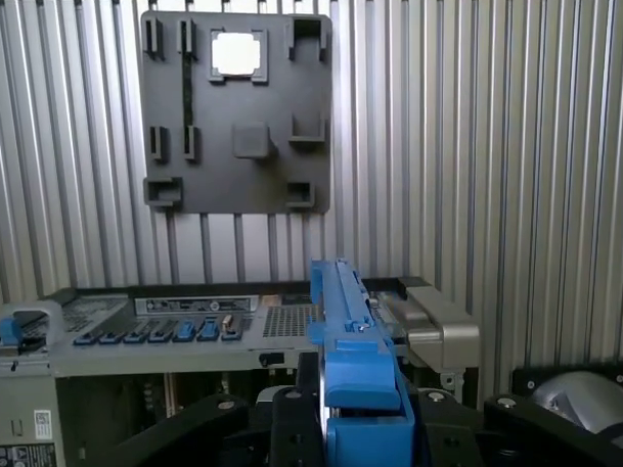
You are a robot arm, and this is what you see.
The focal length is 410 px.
The photo places the disk at pixel [346, 330] at a depth of 13 cm.
The straight-line distance between point [234, 352] and the disk at pixel [346, 330] is 20 cm.
In this image, the depth of point [234, 352] is roughly 31 cm.
The camera sees point [303, 241] at a depth of 48 cm.
